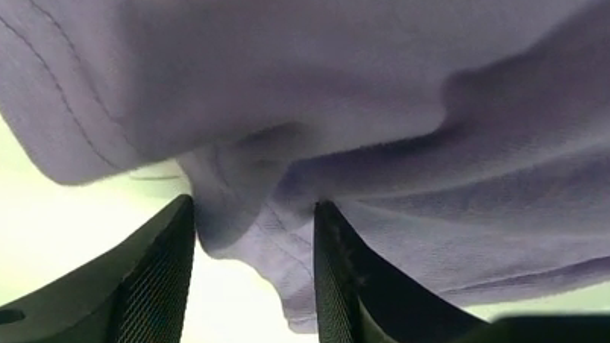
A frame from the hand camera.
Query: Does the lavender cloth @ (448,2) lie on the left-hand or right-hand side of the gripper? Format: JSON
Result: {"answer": "right"}
